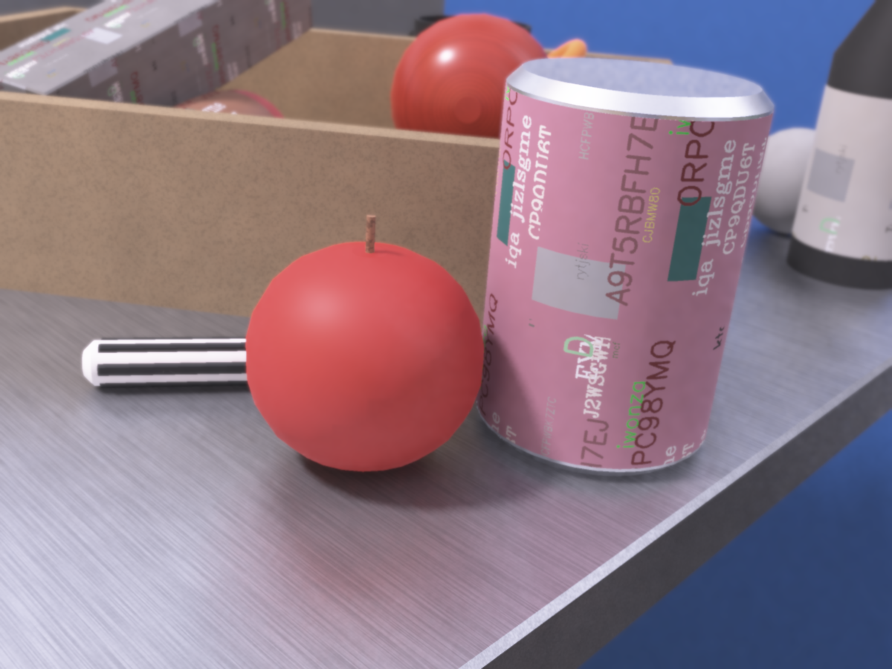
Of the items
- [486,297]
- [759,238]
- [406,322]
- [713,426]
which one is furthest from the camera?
[759,238]

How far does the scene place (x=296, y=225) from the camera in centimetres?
34.5

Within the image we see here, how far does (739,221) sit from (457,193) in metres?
0.112

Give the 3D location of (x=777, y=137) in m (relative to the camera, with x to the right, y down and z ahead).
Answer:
(0.177, -0.105, 0.499)

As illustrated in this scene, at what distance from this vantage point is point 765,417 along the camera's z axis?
12.44 inches

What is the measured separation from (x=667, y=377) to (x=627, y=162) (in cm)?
6.3

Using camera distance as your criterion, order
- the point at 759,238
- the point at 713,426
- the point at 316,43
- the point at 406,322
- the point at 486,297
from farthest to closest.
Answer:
the point at 316,43
the point at 759,238
the point at 713,426
the point at 486,297
the point at 406,322

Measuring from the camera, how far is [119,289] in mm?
365

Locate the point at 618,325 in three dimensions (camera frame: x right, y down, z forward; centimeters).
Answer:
(4.6, -0.2, 25.1)

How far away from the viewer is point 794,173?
48.6 cm

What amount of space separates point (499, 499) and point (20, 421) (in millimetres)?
145

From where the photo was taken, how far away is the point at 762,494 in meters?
0.304

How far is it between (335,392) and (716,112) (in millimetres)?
117

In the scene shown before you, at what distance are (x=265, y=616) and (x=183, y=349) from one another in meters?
0.115

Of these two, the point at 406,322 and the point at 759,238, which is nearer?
the point at 406,322

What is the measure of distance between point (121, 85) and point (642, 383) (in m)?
0.259

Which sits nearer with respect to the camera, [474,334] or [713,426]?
[474,334]

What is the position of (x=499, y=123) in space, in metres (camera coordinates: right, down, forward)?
(0.022, -0.087, 0.384)

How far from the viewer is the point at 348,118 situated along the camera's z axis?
24.27 inches

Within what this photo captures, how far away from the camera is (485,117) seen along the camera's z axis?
1.255 feet

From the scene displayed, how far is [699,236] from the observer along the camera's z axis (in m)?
0.244

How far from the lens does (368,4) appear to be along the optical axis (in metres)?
3.993
